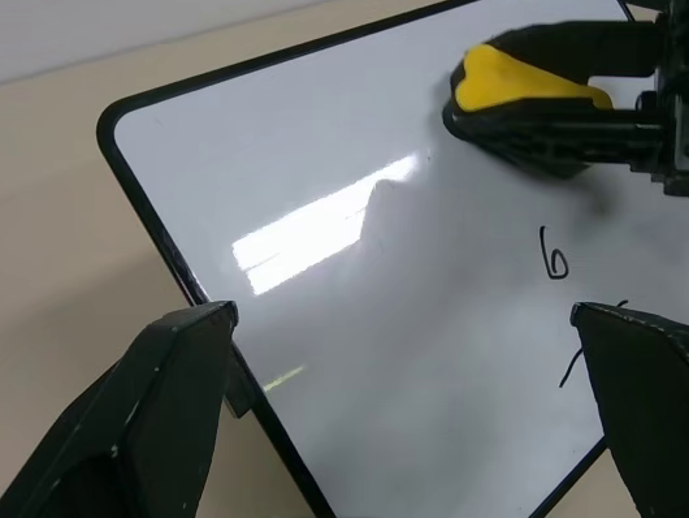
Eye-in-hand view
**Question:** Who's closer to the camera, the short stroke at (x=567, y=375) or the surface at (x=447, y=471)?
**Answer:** The surface at (x=447, y=471).

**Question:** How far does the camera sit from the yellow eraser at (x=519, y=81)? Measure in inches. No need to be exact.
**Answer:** 8 in.

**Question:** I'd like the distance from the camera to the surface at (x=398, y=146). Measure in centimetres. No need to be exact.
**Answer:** 19 cm.

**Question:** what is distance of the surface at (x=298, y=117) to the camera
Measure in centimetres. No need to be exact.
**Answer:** 18 cm.

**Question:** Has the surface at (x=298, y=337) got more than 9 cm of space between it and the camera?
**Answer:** Yep.

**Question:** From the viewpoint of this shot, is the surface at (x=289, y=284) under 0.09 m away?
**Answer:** Nope.

